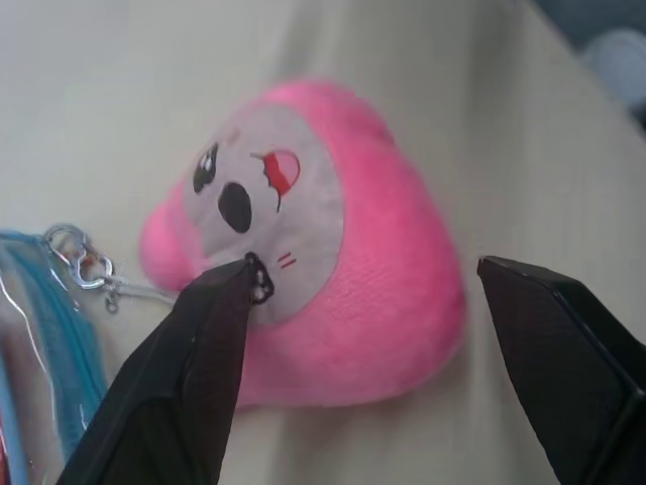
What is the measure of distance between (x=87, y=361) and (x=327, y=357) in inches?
3.41

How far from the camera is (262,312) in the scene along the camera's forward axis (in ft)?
0.320

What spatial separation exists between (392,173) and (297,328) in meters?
0.045

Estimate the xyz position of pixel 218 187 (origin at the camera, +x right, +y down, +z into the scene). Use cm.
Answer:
(-3.0, -1.6, 11.3)

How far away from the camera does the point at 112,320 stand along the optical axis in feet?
0.447

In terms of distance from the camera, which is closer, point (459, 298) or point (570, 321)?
point (570, 321)

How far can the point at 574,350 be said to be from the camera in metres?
0.066

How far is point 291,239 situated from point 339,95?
0.043 metres

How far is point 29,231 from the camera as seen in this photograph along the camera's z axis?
0.521 ft

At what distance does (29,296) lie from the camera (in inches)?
5.60

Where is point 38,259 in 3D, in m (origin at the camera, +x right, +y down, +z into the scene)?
(-0.110, 0.006, 0.152)

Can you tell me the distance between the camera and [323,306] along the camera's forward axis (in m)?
0.091

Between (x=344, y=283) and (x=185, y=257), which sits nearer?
(x=344, y=283)

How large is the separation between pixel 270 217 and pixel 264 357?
0.035 m

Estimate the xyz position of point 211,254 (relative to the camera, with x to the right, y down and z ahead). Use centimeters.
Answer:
(-3.2, 0.3, 11.5)

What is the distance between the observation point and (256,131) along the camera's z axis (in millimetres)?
107

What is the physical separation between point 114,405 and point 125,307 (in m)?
0.090

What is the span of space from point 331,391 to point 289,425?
0.090ft

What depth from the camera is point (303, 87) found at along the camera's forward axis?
105 mm

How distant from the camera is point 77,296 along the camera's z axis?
0.142 meters
